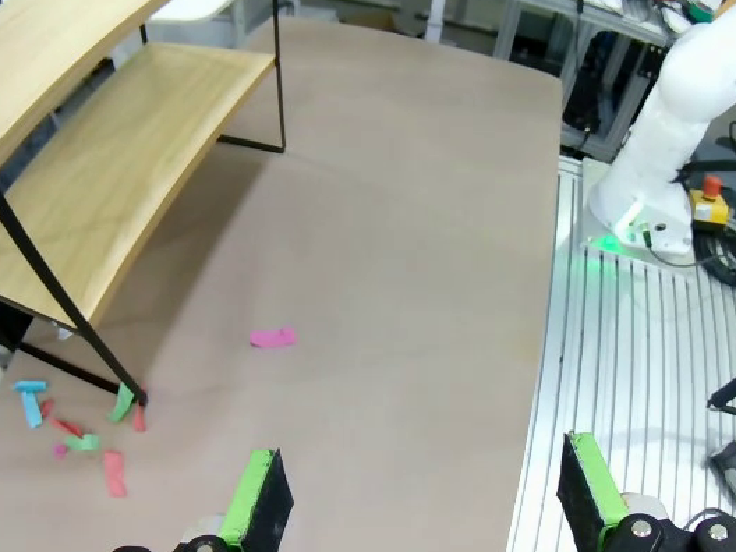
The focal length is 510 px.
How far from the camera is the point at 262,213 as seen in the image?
64.4 centimetres

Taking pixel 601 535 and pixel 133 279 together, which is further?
pixel 133 279

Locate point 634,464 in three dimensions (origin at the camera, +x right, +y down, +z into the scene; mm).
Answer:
(378, 265, 615)

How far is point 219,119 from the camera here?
0.507 meters

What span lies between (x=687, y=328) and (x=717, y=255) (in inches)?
7.99

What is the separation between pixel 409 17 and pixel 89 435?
2.977 meters

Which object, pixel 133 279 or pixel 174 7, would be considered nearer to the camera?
pixel 133 279

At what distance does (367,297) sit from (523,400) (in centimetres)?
21.0

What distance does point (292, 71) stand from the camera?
2.742ft

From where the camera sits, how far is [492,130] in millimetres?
776

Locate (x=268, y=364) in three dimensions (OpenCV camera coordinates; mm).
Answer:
(-106, 93, 527)

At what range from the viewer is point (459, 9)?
2.967m

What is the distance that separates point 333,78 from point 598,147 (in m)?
1.603

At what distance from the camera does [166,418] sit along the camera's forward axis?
48.3 centimetres

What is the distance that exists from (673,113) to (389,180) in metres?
0.444

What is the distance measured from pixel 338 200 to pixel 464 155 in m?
0.212

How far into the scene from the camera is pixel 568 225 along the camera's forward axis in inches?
34.37

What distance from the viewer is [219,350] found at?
0.532 meters

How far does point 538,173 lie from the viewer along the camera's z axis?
28.59 inches

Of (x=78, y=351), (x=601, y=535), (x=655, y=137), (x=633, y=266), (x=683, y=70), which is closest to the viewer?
(x=601, y=535)

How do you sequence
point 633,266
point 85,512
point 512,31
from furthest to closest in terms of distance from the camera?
point 512,31 → point 633,266 → point 85,512

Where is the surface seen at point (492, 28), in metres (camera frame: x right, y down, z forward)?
(0.760, -1.555, 2.850)
